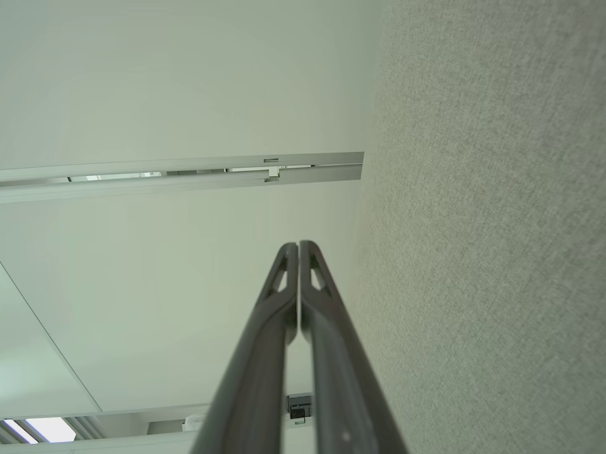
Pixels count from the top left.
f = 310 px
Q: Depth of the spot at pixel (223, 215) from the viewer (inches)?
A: 32.3 inches
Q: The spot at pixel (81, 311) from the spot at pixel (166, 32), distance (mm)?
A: 832 millimeters
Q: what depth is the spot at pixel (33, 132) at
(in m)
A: 0.639 meters
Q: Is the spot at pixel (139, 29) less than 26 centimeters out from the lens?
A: no
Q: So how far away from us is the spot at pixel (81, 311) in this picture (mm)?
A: 916 millimeters
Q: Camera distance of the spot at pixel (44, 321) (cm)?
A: 91.6 centimeters
